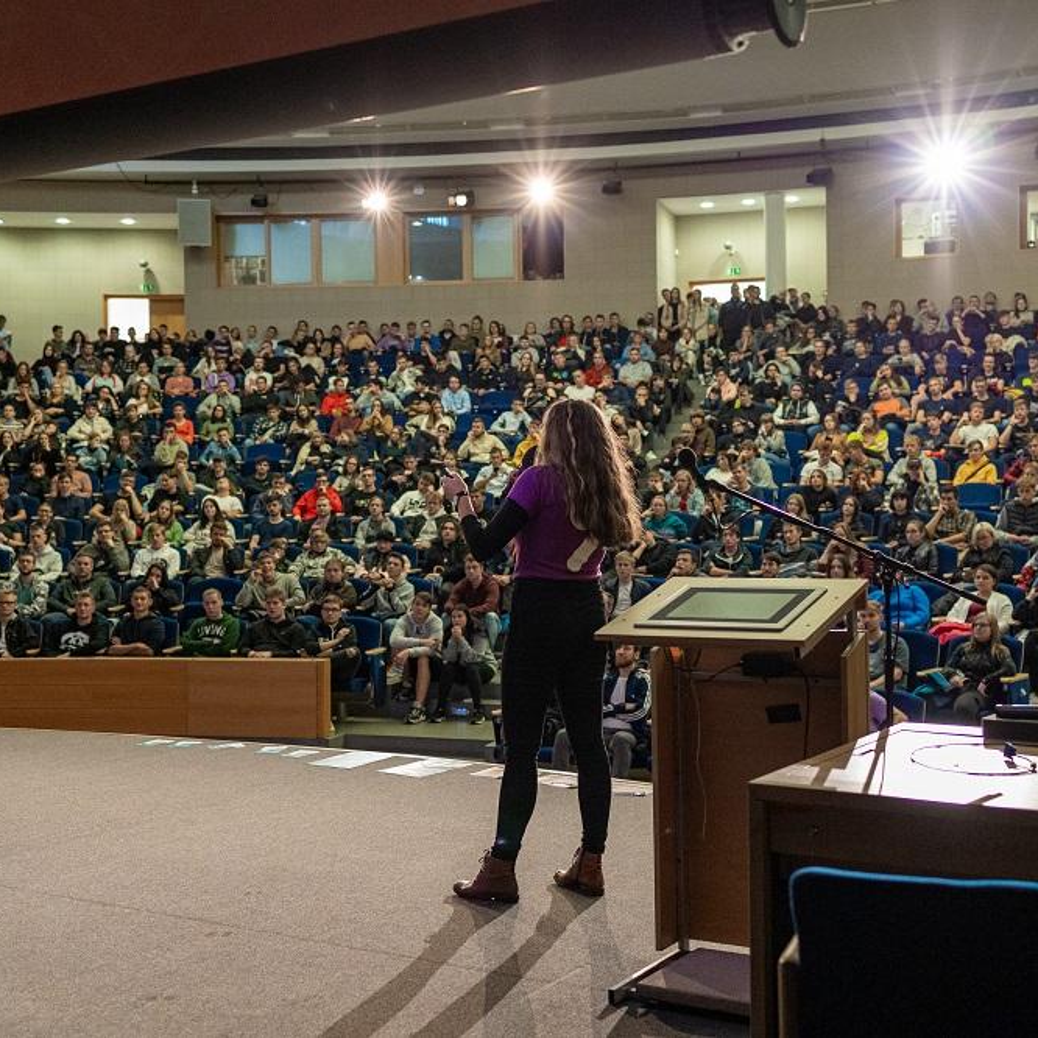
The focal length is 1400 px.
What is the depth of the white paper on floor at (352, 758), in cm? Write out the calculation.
Edge pixels: (311, 763), (394, 756)
Physical span ≈ 38.6 cm
Span in pixels = √((394 − 311)² + (763 − 756)²) = 83 px
Distance = focal length × physical span / span in pixels = 1400 × 38.6 / 83 = 651.1 cm
